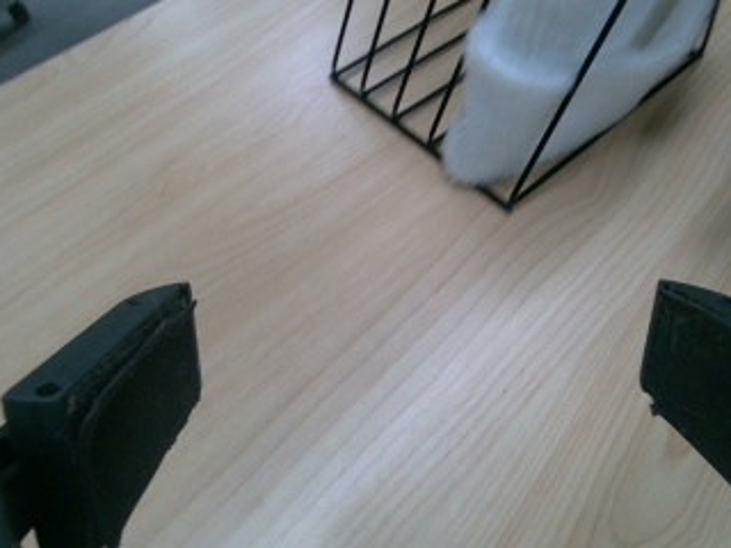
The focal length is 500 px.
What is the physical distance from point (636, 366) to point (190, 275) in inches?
8.68

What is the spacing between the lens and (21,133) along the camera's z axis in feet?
1.087

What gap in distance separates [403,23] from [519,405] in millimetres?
290

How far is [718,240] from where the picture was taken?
9.88 inches

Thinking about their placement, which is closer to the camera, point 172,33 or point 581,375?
point 581,375

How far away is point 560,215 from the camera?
0.265 meters

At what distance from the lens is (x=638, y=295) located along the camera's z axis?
0.237m

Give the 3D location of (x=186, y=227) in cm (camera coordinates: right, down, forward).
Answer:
(-10.1, -2.7, 27.8)

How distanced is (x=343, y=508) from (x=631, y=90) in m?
0.239

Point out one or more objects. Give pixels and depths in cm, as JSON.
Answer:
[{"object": "rack", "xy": [400, 78], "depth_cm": 33.4}]

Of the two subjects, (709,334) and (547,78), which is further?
(547,78)

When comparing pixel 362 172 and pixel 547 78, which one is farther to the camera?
pixel 362 172

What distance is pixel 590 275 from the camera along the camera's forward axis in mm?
245

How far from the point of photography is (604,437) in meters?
0.205

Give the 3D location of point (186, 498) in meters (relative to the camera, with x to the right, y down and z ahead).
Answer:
(-0.074, 0.093, 0.203)

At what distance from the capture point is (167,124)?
1.068ft

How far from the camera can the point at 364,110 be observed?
1.049 feet

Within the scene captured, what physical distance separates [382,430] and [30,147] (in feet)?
0.970
